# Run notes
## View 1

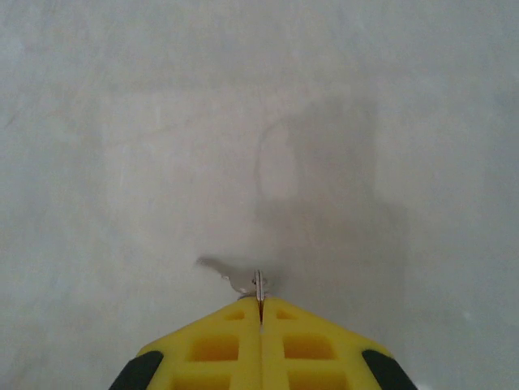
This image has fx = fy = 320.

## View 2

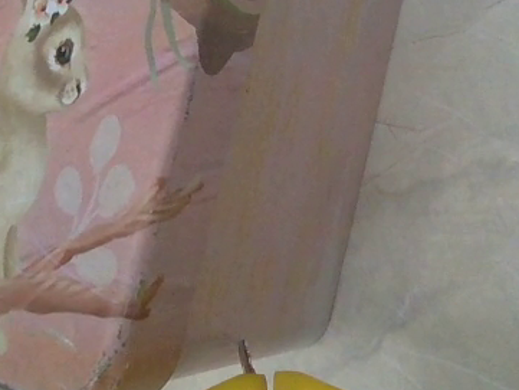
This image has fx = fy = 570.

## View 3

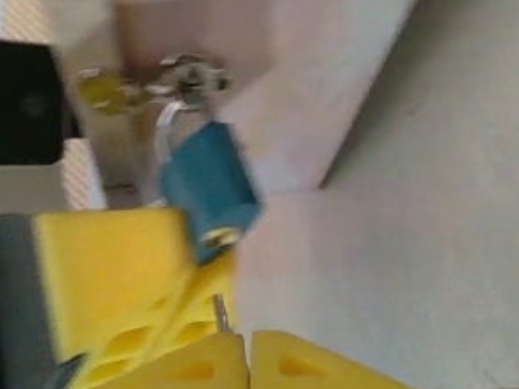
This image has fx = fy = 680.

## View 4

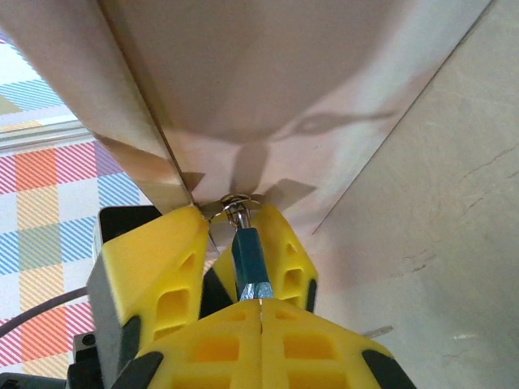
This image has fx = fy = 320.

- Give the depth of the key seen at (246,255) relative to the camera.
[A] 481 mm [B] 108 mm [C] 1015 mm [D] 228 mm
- [B] 108 mm
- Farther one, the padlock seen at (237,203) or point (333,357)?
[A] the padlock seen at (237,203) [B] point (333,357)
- [A] the padlock seen at (237,203)
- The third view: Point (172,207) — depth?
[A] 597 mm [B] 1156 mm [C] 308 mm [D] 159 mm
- [D] 159 mm
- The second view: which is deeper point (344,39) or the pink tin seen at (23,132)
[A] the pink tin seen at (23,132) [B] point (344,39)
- [B] point (344,39)
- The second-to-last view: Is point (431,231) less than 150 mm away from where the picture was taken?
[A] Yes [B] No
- [B] No
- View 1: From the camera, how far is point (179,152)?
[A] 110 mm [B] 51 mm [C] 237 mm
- [A] 110 mm
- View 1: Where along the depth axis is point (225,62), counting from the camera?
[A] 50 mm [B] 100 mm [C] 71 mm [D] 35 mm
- [B] 100 mm
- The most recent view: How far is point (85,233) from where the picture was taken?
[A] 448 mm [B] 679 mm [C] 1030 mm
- [B] 679 mm
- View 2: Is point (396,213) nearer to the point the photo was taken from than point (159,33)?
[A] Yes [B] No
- [B] No
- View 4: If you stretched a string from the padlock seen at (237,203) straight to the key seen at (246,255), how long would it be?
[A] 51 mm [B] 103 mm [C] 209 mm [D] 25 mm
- [D] 25 mm
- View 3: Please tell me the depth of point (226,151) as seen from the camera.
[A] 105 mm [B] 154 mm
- [B] 154 mm
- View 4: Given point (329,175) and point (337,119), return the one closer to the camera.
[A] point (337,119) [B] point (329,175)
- [A] point (337,119)
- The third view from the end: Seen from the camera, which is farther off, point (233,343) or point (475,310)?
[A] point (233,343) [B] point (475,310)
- [B] point (475,310)
